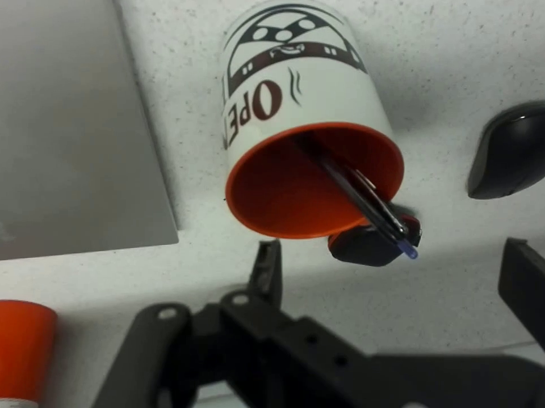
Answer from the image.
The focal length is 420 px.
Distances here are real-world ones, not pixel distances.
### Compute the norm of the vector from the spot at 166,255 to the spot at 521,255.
33.0 centimeters.

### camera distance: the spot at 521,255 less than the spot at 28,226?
Yes.

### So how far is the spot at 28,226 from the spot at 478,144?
34.7 centimeters.

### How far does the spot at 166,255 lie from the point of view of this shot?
40.9 centimeters.

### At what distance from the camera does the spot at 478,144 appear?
31.8 centimeters.

